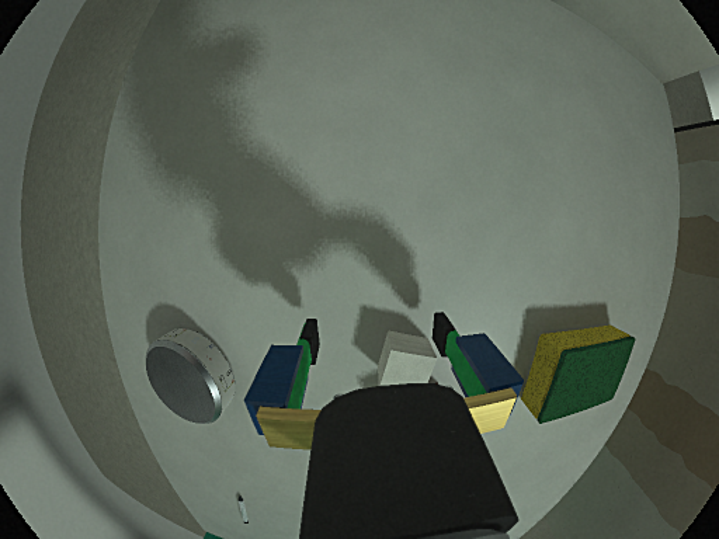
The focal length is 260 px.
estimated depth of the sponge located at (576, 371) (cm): 14
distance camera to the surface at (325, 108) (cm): 16
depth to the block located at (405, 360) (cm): 15
